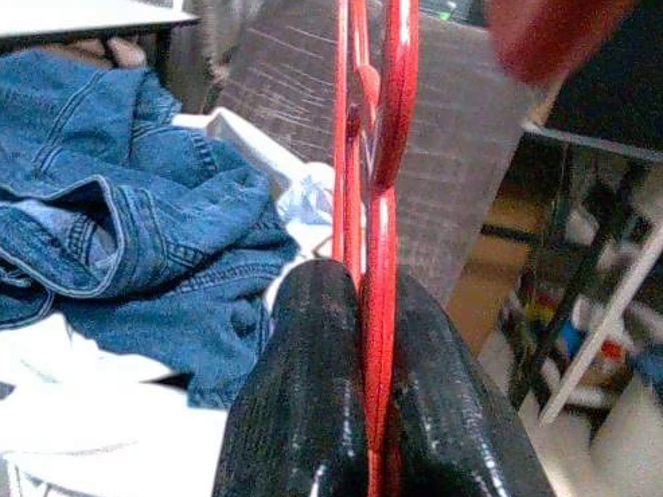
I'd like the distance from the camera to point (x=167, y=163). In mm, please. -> 404 millimetres
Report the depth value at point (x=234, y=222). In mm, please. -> 343 millimetres
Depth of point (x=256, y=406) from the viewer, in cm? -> 6.2 centimetres
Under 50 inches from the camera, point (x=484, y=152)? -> yes
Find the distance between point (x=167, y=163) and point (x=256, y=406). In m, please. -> 0.370 metres
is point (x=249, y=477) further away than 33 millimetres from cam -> yes
